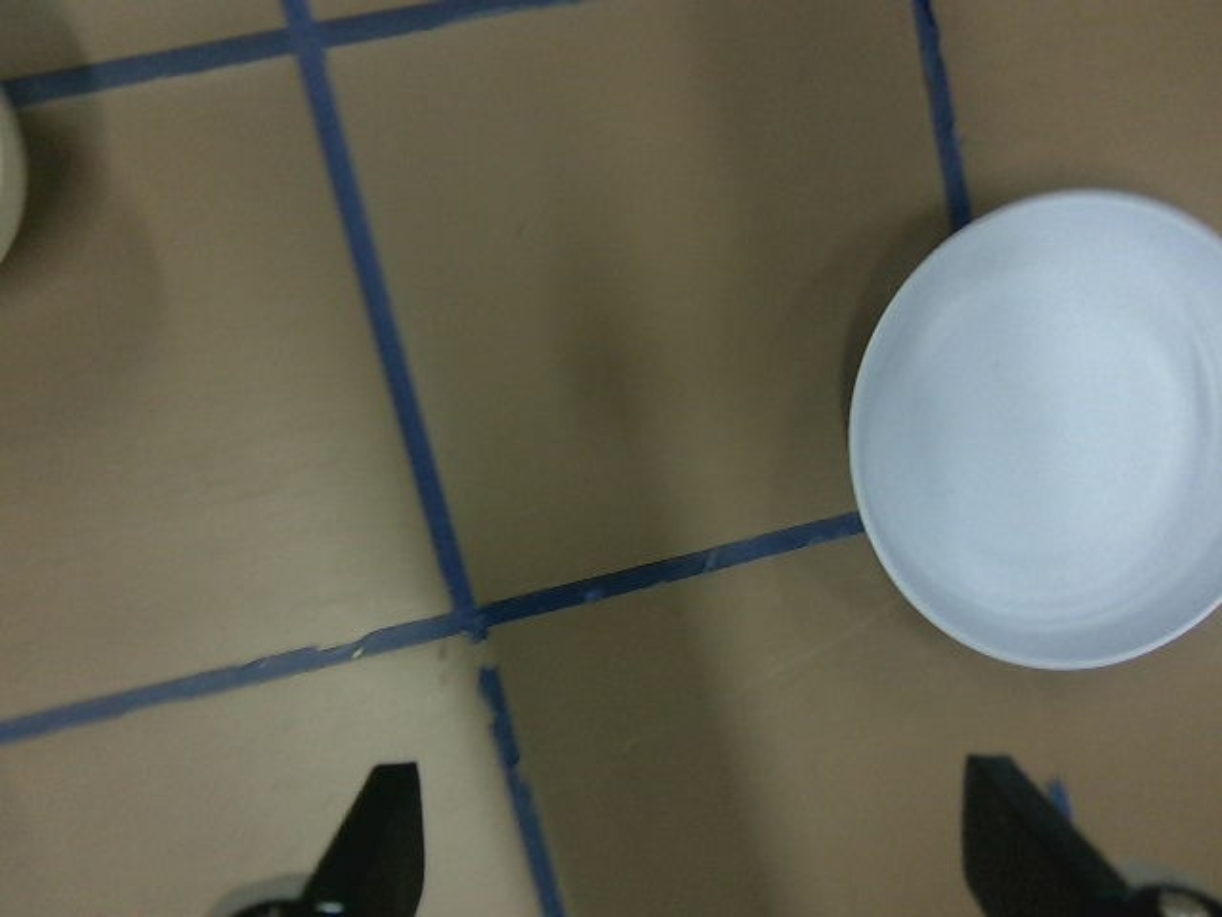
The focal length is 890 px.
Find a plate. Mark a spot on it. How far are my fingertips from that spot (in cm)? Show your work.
Where the fingertips would meet: at (684, 779), depth ≈ 16.0 cm
Plate: at (1037, 430), depth ≈ 39.0 cm
Ahead = object depth - fingertip depth = 39.0 - 16.0 = 23.0 cm
Right of the fingertips ≈ 17.3 cm
Down from the fingertips ≈ -7.1 cm
Distance = √(ahead² + right² + down²) = √(23.0² + 17.3² + (-7.1)²) = 29.6 cm
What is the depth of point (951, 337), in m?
0.38
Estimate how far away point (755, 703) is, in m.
0.40
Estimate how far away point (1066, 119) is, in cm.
37.8
